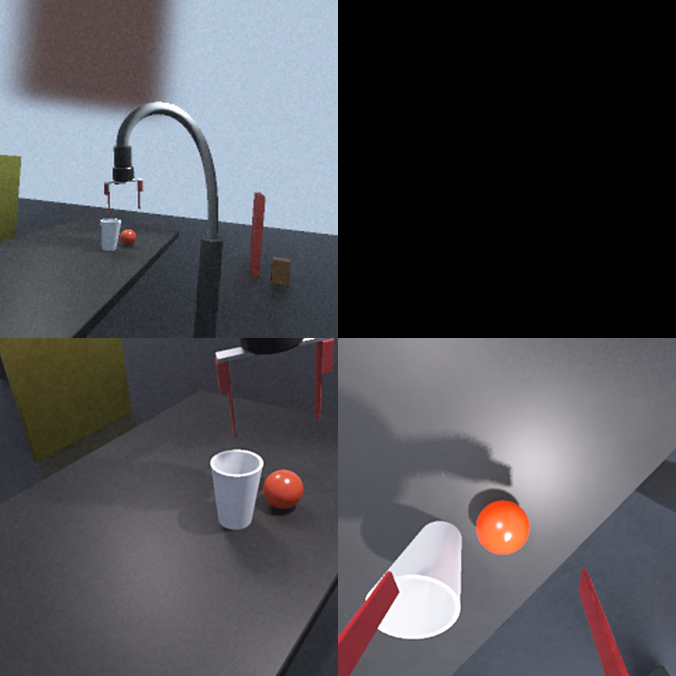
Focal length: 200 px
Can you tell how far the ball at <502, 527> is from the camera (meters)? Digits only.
0.189
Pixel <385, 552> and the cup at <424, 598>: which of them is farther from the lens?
pixel <385, 552>
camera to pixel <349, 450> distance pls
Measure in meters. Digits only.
0.200
